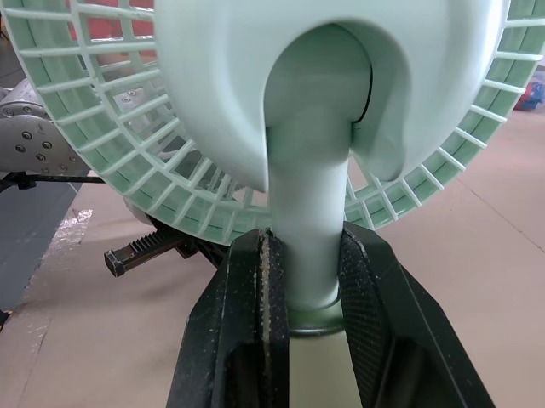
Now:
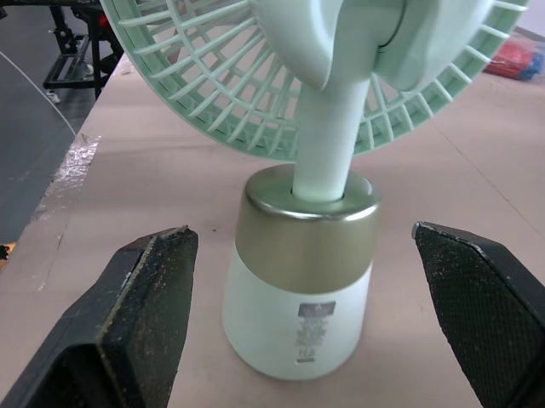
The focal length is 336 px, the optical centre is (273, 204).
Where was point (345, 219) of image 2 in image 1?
moved
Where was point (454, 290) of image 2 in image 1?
on the gripper
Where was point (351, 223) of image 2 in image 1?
moved
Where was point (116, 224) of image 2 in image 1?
[105, 309]
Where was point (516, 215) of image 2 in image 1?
out of view
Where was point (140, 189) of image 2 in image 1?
hidden
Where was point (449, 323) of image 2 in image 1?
on the gripper
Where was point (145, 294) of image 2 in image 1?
on the gripper
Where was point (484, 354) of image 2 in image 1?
on the gripper
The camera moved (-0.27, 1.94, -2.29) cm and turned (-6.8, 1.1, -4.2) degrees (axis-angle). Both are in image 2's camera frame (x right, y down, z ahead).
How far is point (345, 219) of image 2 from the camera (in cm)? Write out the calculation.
In image 1: it moved, so can't triangulate
Depth ≈ 12.1 cm
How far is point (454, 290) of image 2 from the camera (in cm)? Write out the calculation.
In image 1: it moves with the camera, so can't triangulate
Depth ≈ 8.1 cm
